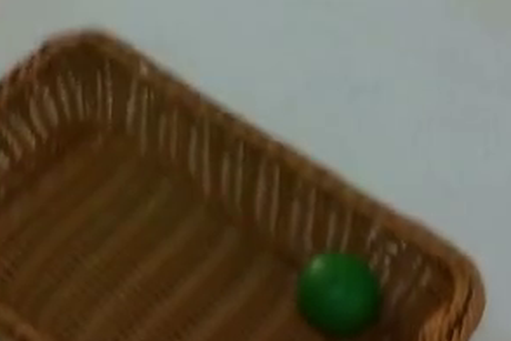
From this photo, how wide is the green ball at [339, 291]? A rough figure will do. Answer in a sentence.
=> Width-wise, the green ball at [339, 291] comes in at 4cm.
